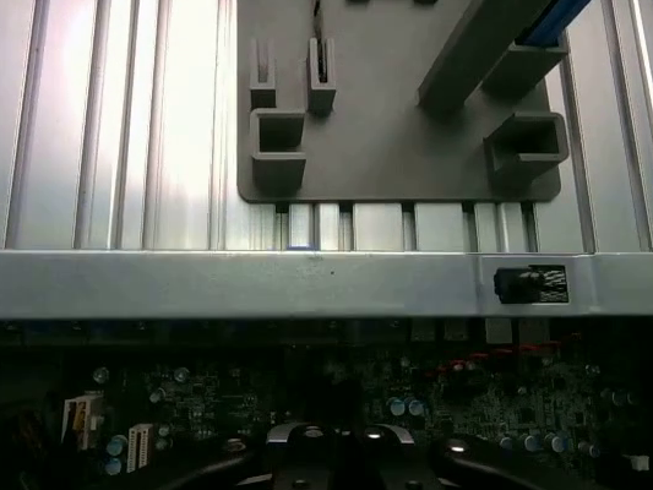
Would the point at <47, 262> be more than 21 cm from the camera in this shot?
=> no
What's the depth to the point at <509, 189> (cm)? Tell me briefly.
=> 31.7 cm, roughly.
Does the point at <594, 375> sit beyond the 57 cm mark from the camera?
=> no
From where the camera is, is the point at <96, 124> the more distant one compared to the point at <92, 265>?
=> yes
